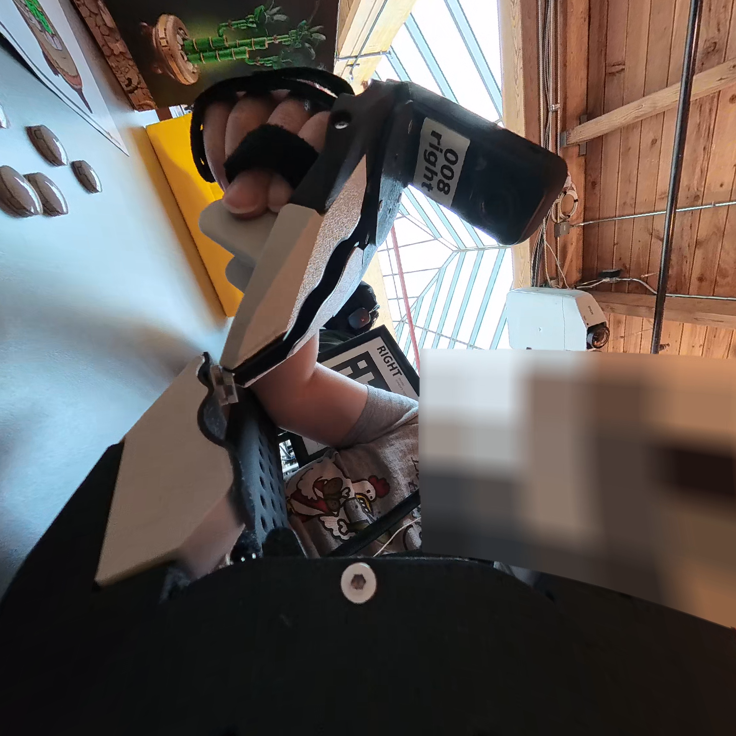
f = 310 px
Please compare the black-framed printed card at pixel 370,366 and the set box at pixel 223,48 and say which is nearer to the camera. Answer in a sentence.
That's the set box.

what's the real distance the yellow sheet at pixel 187,199 to the set box at pixel 223,48
Report lengths in inches. Tell me briefly.
7.0 in or so.

In this image, is pixel 631,81 over 200 in away from the camera?
Nope.

Does the yellow sheet at pixel 187,199 appear deeper in the image than pixel 312,277?
Yep.

